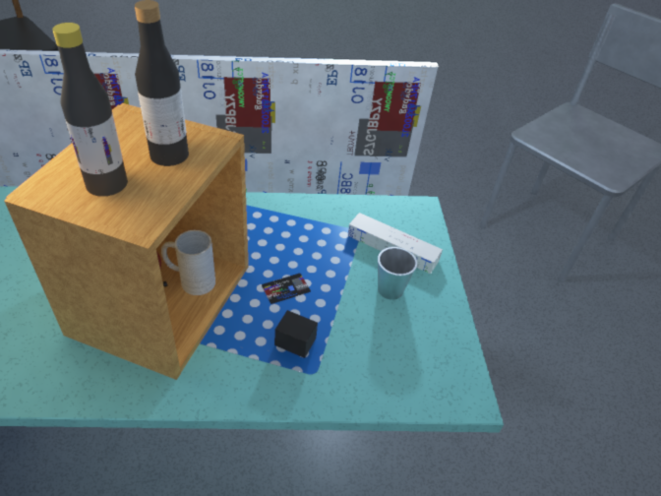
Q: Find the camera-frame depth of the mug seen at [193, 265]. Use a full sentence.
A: The mug seen at [193, 265] is at a depth of 98.7 centimeters.
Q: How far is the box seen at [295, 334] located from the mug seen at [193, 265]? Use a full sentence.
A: The straight-line distance between the box seen at [295, 334] and the mug seen at [193, 265] is 22.3 centimeters.
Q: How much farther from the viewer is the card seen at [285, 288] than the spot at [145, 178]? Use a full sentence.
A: From the camera, the card seen at [285, 288] is more distant than the spot at [145, 178] by 28.9 centimeters.
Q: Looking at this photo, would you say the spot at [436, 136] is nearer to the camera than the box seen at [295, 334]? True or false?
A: false
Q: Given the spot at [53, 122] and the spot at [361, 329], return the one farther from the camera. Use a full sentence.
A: Measured from the camera, the farther of the spot at [53, 122] and the spot at [361, 329] is the spot at [53, 122].
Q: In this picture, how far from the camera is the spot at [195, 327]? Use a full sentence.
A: The z-distance from the camera to the spot at [195, 327] is 99.4 centimeters.
